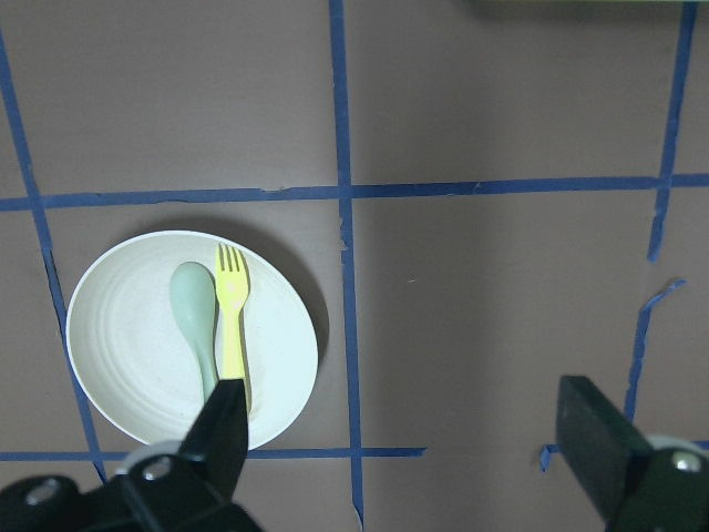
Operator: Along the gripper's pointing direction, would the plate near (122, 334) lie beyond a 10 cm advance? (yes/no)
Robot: Yes
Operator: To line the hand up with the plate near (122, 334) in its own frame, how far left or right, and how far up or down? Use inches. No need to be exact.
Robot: 9 in to the left, 3 in down
